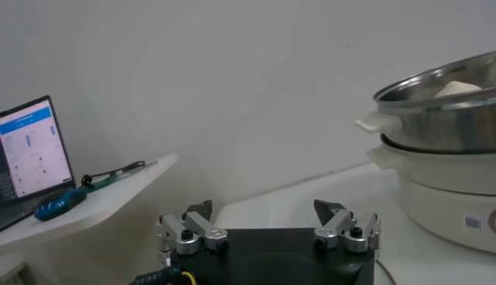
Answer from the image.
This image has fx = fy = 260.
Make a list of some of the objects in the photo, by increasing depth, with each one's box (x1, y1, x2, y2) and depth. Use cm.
- white electric cooker: [369, 144, 496, 252], 32.9 cm
- stainless steel steamer pot: [356, 52, 496, 153], 33.4 cm
- white food piece: [434, 81, 481, 98], 42.0 cm
- blue computer mouse: [34, 188, 87, 221], 42.6 cm
- laptop: [0, 95, 75, 230], 66.8 cm

